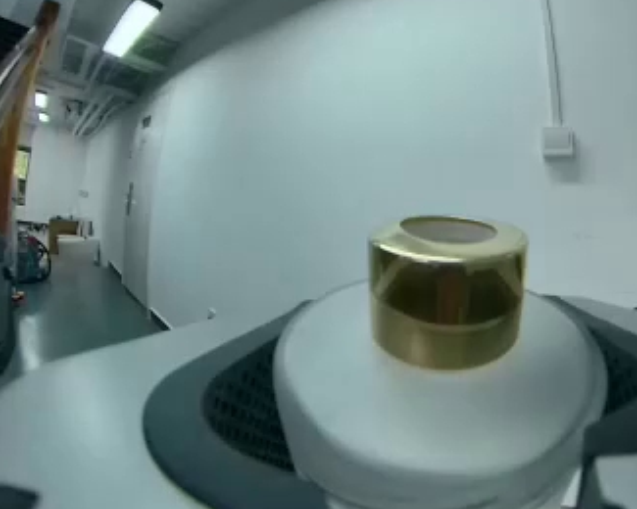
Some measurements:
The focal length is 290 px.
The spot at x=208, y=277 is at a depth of 1928 mm.
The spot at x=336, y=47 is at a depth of 1168 mm.
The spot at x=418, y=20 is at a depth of 865 mm.
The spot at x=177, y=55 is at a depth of 2714 mm.
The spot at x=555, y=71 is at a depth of 554 mm.
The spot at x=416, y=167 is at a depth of 924 mm.
